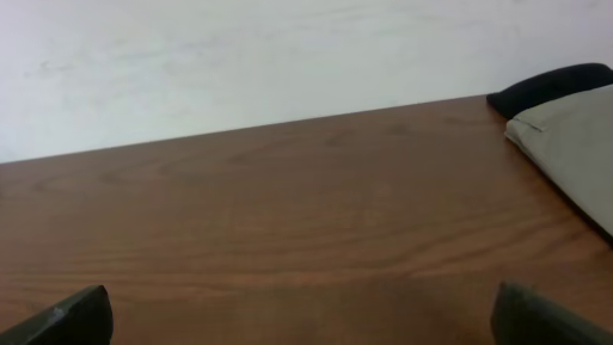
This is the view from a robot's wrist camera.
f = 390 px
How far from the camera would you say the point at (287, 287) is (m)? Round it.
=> 0.32 m
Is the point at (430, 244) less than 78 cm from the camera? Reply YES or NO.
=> YES
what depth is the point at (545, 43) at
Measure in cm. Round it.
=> 53 cm
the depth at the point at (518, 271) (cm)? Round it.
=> 30 cm
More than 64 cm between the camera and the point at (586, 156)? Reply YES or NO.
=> NO
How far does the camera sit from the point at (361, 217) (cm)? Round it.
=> 38 cm
